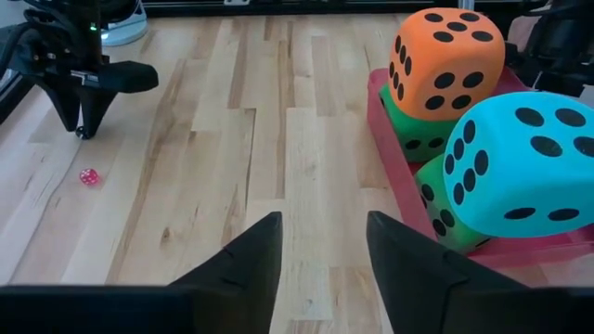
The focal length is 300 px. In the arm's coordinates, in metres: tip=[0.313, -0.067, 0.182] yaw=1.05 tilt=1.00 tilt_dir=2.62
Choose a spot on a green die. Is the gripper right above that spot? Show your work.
Green die: pixel (419, 130)
Going straight down, the gripper lands at: (311, 326)
Error right in the image ~ 0.118 m
Error up in the image ~ 0.177 m
Image right, in the arm's axes = (cos(yaw), sin(yaw)) = (cos(1.05), sin(1.05)) = (0.498, 0.867)
Image up, in the arm's axes = (-sin(yaw), cos(yaw)) = (-0.867, 0.498)
Move = error right * image right + error up * image up = 0.118 * (0.498, 0.867) + 0.177 * (-0.867, 0.498) = (-0.095, 0.190) m
Target = tip + move = (0.313, -0.067) + (-0.095, 0.190) = (0.218, 0.123) m
Distance to move = sqrt((-0.095)**2 + 0.190**2) = 0.212 m
Lined up (within 0.02 m)? 0.212 >= 0.02, so no
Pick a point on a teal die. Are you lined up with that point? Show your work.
Teal die: pixel (515, 162)
Going straight down, the gripper lands at: (311, 326)
Error right in the image ~ 0.119 m
Error up in the image ~ 0.060 m
Image right, in the arm's axes = (cos(yaw), sin(yaw)) = (cos(1.05), sin(1.05)) = (0.498, 0.867)
Image up, in the arm's axes = (-sin(yaw), cos(yaw)) = (-0.867, 0.498)
Move = error right * image right + error up * image up = 0.119 * (0.498, 0.867) + 0.060 * (-0.867, 0.498) = (0.007, 0.133) m
Target = tip + move = (0.313, -0.067) + (0.007, 0.133) = (0.320, 0.066) m
Distance to move = sqrt(0.007**2 + 0.133**2) = 0.133 m
Lined up (within 0.02 m)? 0.133 >= 0.02, so no
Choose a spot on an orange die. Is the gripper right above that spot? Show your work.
Orange die: pixel (445, 60)
Going straight down, the gripper lands at: (311, 326)
Error right in the image ~ 0.111 m
Error up in the image ~ 0.172 m
Image right, in the arm's axes = (cos(yaw), sin(yaw)) = (cos(1.05), sin(1.05)) = (0.498, 0.867)
Image up, in the arm's axes = (-sin(yaw), cos(yaw)) = (-0.867, 0.498)
Move = error right * image right + error up * image up = 0.111 * (0.498, 0.867) + 0.172 * (-0.867, 0.498) = (-0.094, 0.182) m
Target = tip + move = (0.313, -0.067) + (-0.094, 0.182) = (0.219, 0.115) m
Distance to move = sqrt((-0.094)**2 + 0.182**2) = 0.205 m
Lined up (within 0.02 m)? 0.205 >= 0.02, so no
